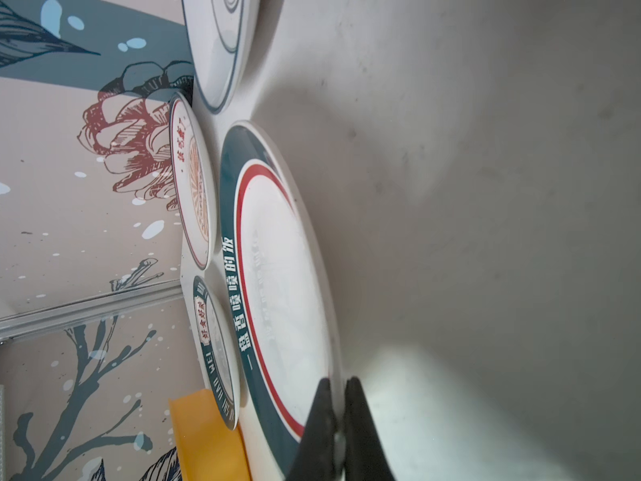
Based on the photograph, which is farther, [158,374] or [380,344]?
[158,374]

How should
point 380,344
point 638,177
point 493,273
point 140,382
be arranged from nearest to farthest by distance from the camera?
point 638,177
point 493,273
point 380,344
point 140,382

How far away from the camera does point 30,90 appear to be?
0.906ft

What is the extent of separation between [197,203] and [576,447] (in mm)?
368

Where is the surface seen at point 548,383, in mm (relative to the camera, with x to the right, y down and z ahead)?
(56, 33, 62)

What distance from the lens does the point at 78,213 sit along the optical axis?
431 mm

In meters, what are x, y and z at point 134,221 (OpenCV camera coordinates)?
(-0.318, -0.032, 0.490)

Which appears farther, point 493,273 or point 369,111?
point 369,111

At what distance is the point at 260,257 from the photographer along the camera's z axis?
7.03 inches

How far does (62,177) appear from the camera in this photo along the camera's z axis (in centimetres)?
37.0

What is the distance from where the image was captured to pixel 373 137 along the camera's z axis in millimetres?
95

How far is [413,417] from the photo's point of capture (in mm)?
102

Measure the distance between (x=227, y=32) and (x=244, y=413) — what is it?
0.363 m

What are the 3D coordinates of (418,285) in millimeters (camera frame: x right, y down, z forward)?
(34, 14, 90)

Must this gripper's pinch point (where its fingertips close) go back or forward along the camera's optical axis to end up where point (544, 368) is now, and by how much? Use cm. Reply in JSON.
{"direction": "back", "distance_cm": 3.3}

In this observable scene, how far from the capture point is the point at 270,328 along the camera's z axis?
18.4 centimetres

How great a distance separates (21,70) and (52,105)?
3.5cm

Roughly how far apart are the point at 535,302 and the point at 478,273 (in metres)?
0.014

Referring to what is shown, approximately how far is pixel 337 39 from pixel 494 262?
92mm

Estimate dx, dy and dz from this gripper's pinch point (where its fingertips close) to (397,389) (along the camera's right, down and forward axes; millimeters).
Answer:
(25, 7, 12)

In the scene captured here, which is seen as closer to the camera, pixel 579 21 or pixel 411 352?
pixel 579 21

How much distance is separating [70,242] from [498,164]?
2.030ft

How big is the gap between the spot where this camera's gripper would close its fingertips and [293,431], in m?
0.083

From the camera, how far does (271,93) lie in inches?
5.97

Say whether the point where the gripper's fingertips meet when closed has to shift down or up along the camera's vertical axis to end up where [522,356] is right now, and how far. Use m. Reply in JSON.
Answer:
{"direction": "up", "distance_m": 0.021}

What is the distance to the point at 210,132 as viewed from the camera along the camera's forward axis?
0.269 meters

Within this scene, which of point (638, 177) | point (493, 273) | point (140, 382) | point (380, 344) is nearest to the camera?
point (638, 177)
